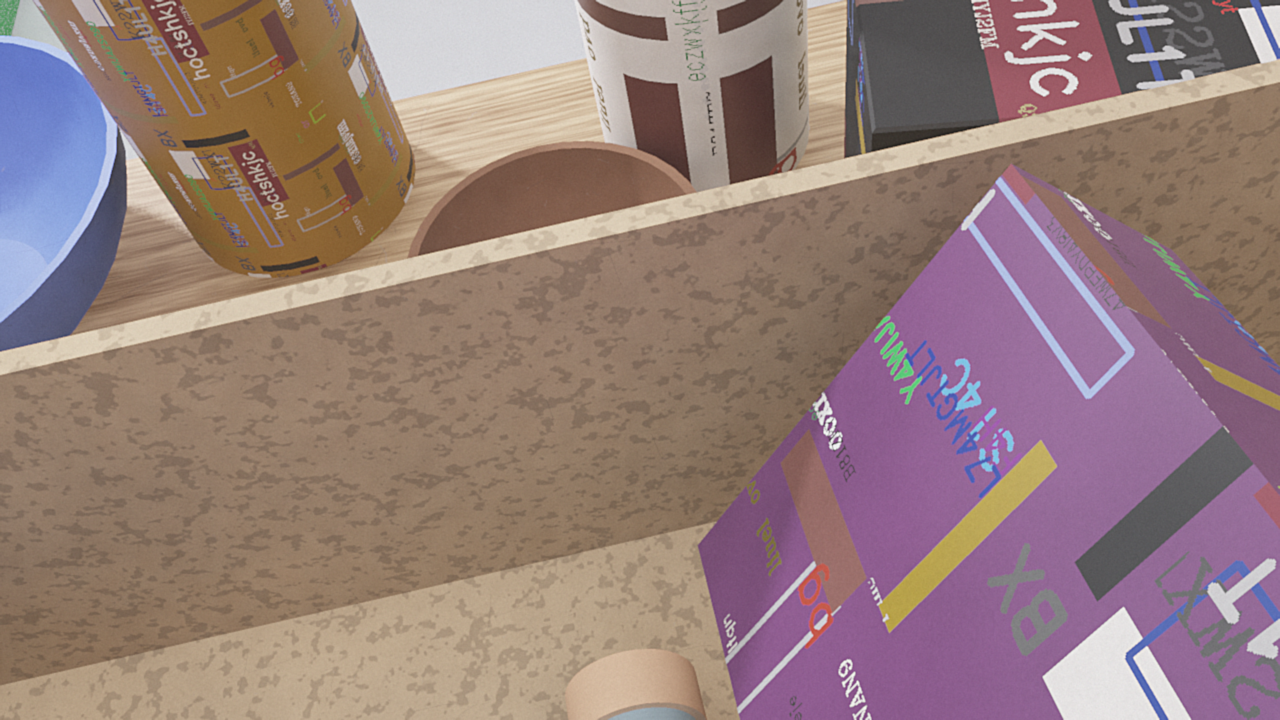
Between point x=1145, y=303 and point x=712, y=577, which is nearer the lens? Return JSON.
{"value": "point x=1145, y=303"}

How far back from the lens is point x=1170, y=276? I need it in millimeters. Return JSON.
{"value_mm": 176}

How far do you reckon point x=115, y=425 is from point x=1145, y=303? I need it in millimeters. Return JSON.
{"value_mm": 185}

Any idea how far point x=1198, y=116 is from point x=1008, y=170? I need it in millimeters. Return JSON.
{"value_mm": 56}

